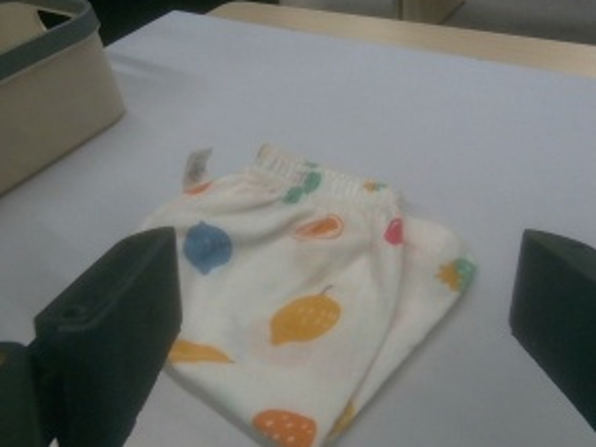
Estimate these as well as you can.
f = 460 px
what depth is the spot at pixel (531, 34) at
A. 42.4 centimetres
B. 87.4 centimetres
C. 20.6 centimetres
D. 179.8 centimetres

D. 179.8 centimetres

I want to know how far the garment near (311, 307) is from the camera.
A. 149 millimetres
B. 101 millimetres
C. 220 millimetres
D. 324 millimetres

C. 220 millimetres

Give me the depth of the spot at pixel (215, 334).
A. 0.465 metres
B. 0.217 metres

B. 0.217 metres

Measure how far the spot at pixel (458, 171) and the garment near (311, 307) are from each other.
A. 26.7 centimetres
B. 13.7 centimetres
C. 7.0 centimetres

B. 13.7 centimetres

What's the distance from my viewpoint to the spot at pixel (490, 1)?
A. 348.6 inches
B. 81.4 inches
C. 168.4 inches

B. 81.4 inches

